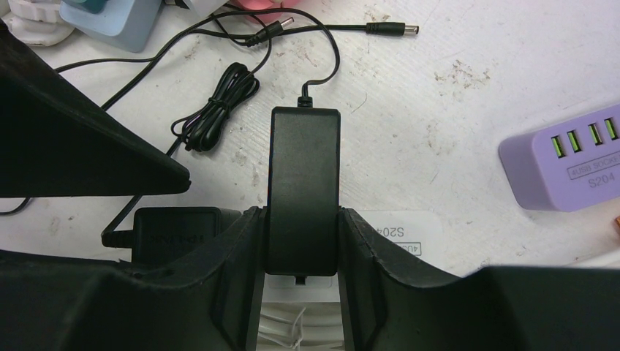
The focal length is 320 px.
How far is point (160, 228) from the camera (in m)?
0.124
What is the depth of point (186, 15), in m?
0.222
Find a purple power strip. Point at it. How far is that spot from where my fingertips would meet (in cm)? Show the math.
Where the fingertips would meet: pixel (301, 214), depth: about 14.9 cm
Purple power strip: pixel (561, 160), depth: about 17.5 cm
Ahead = object depth - fingertip depth = 17.5 - 14.9 = 2.6 cm
Right of the fingertips: about 14.5 cm
Down from the fingertips: about -2.6 cm
Straight-line distance = sqrt(ahead^2 + right^2 + down^2) = sqrt(2.6^2 + 14.5^2 + (-2.6)^2) = 15.0 cm
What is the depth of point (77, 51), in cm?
21.9
